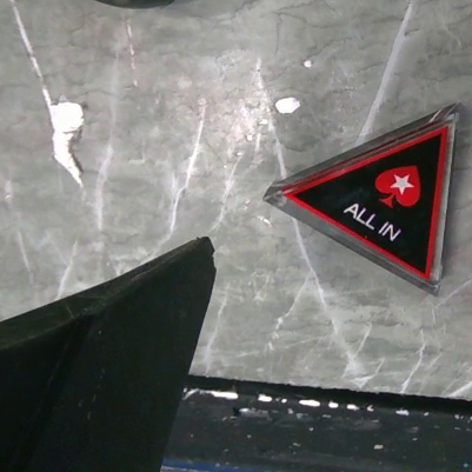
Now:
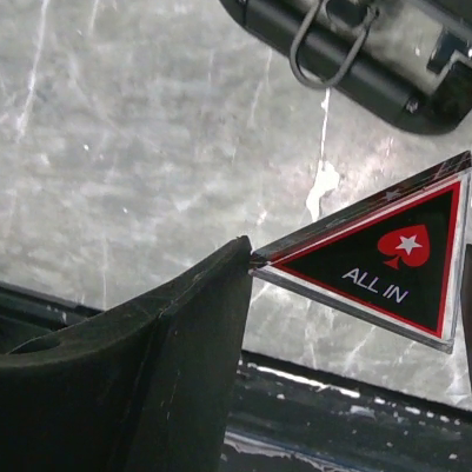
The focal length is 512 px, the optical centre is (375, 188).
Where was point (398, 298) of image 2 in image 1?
moved
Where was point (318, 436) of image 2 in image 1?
[208, 447]
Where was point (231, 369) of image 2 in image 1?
on the gripper
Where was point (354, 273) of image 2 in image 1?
moved
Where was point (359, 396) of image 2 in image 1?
[237, 396]
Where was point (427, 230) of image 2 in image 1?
moved
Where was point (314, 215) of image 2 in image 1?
[77, 173]
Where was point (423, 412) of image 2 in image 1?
[323, 403]
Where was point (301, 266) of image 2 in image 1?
moved
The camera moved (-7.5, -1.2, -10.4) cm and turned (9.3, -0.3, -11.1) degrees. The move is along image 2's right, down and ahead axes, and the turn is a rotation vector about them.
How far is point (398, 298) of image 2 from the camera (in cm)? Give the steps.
Match in image 1: it moved, so can't triangulate
Estimated depth ≈ 15.2 cm
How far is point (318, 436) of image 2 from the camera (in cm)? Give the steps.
Match in image 1: (208, 447)
Lens distortion: small
Without the rotation = (208, 447) rotated by (-9.3, 0.3, 11.1) degrees = (135, 518)
Shift in x = 135 − 318 = -183 px
Pixels from centre = 135 − 375 = -240 px
Depth = (focal length × move right − pixels from centre × move ahead) ÷ shift = (512 × (-7.5) − (-240) × (-10.4)) ÷ (-183) = (-3840 − 2496) ÷ (-183) = -6336 ÷ (-183) = 34.6 cm
